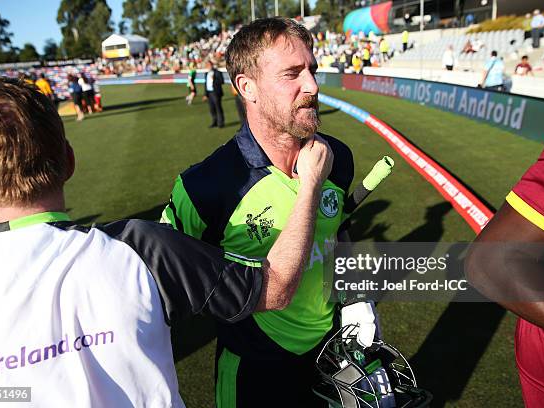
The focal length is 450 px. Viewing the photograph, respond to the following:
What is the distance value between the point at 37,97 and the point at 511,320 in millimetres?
4523

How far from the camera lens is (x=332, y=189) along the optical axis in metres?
2.45

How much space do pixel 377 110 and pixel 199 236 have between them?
51.7 feet

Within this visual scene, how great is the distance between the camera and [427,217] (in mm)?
6884

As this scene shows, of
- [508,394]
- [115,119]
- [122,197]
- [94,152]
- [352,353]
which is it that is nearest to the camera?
[352,353]

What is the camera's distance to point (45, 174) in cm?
124

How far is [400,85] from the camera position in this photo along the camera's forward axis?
64.8 ft

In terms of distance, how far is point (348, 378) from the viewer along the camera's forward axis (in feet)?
6.17

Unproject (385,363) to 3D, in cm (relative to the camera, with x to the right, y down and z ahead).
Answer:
(50, 71, 202)

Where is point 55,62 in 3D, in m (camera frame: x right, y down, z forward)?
(-37.09, -24.24, 77.42)

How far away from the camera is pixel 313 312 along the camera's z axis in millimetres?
2316

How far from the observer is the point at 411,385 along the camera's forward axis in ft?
6.56

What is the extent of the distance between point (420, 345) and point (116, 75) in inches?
2352

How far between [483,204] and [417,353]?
375 cm

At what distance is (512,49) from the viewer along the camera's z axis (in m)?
25.1

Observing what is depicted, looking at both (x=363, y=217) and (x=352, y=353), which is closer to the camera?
(x=352, y=353)

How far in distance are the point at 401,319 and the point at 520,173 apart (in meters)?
5.55

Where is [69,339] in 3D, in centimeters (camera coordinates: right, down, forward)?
(-51, 34, 115)

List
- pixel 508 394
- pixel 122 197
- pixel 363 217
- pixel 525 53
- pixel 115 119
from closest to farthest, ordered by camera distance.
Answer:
pixel 508 394, pixel 363 217, pixel 122 197, pixel 115 119, pixel 525 53

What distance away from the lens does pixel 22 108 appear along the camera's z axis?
1.20 meters

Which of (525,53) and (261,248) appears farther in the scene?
(525,53)

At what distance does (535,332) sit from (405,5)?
49.9 meters
